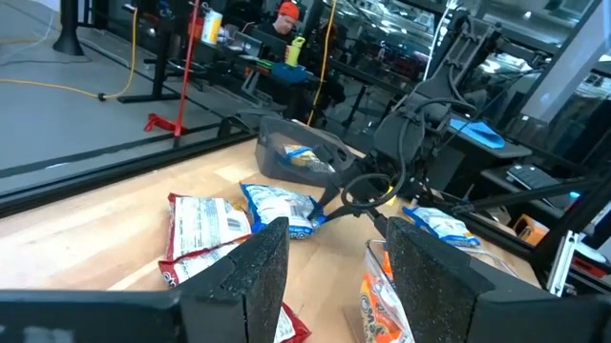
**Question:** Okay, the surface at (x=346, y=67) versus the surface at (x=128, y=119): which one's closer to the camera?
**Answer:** the surface at (x=128, y=119)

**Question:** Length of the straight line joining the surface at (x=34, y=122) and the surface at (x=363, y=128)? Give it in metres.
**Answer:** approx. 2.8 m

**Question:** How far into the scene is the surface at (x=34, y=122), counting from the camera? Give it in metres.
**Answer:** approx. 1.8 m

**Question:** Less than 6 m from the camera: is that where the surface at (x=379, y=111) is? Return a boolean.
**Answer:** true

